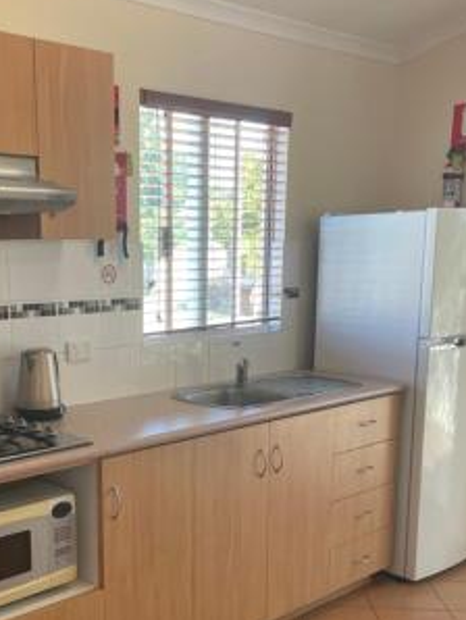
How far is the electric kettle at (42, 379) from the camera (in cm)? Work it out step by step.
Opposite edges: (40, 347), (39, 421)
Actual size ≈ 24.8 cm
Apparent size = sqrt((40 - 39)^2 + (421 - 347)^2) = 74 px
Focal length ≈ 770 px
Depth = focal length * actual size / apparent size = 770 * 24.8 / 74 = 258.1 cm
